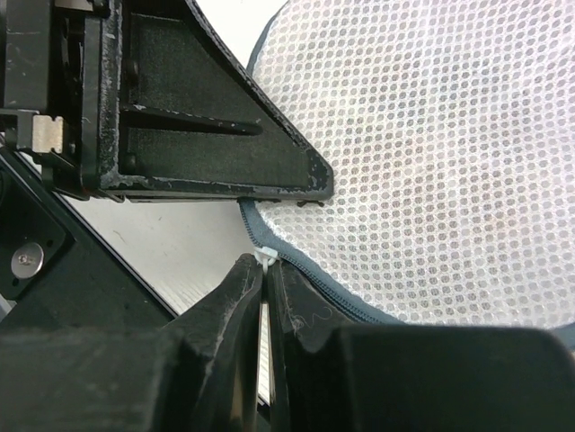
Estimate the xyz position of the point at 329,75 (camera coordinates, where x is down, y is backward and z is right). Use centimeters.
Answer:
(-5.6, -15.7, 1.7)

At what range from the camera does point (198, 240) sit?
0.964ft

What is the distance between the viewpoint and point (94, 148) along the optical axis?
0.106m

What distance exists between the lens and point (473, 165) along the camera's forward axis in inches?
5.74

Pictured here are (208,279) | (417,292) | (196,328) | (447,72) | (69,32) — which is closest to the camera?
(196,328)

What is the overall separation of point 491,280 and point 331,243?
0.057m

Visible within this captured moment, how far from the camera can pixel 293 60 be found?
0.154m

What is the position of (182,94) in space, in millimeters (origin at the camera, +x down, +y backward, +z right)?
(-41, -129, -35)

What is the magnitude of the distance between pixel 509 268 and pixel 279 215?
82 millimetres

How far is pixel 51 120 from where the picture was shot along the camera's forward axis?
0.093m

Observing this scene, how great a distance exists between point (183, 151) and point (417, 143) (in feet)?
0.287

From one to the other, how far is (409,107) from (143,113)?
0.329 feet

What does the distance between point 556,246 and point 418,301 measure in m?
0.052

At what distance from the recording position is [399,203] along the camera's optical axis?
0.474ft

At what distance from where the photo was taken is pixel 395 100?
157 millimetres

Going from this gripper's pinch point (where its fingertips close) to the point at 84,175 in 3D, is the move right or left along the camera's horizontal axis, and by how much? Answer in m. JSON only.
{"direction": "left", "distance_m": 0.047}

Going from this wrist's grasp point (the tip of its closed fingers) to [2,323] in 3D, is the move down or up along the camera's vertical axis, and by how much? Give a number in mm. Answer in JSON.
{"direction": "down", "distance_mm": 67}

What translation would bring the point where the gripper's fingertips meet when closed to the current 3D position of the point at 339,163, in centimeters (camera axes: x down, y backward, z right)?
(-3.8, 0.0, 2.8)

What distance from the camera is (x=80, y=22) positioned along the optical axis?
112mm

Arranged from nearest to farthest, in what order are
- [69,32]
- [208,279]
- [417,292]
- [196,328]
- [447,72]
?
[196,328] → [69,32] → [417,292] → [447,72] → [208,279]

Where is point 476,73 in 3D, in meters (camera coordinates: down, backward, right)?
(-0.056, -0.156, 0.074)

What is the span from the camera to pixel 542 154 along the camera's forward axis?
0.145 meters

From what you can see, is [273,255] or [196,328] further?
[273,255]

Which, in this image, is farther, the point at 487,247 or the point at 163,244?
the point at 163,244

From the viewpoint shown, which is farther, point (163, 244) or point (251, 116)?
point (163, 244)

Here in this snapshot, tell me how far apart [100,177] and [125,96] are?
2.8 cm

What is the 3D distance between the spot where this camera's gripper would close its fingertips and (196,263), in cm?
15.3
